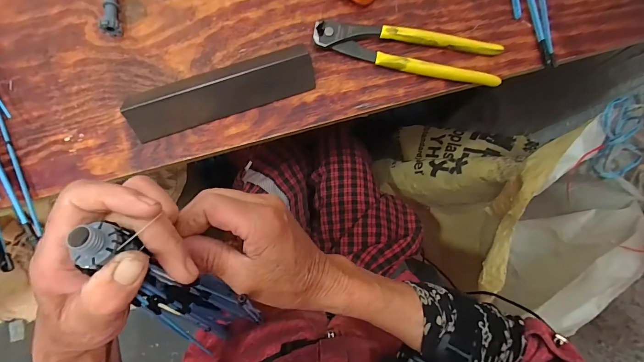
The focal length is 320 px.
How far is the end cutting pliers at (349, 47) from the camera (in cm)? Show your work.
Edges: (314, 43), (499, 77)
Actual size across the view ~ 20.5 cm
Size in the image = sqrt((499 - 314)**2 + (77 - 43)**2) = 188 px
Distance = focal length * actual size / size in the image = 320 * 20.5 / 188 = 34.9 cm
